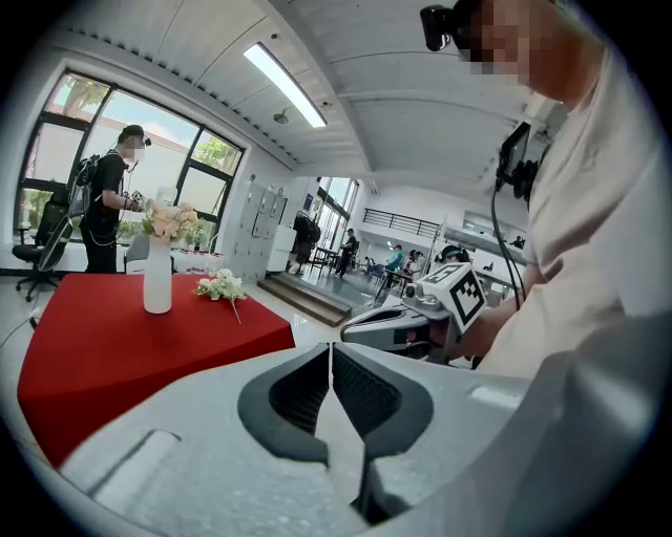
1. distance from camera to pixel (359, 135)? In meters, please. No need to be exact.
Around 1.8 meters.
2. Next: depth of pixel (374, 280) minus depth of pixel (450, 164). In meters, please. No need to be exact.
2.9 meters, approximately.
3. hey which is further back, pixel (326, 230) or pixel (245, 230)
Pixel (326, 230) is further away.
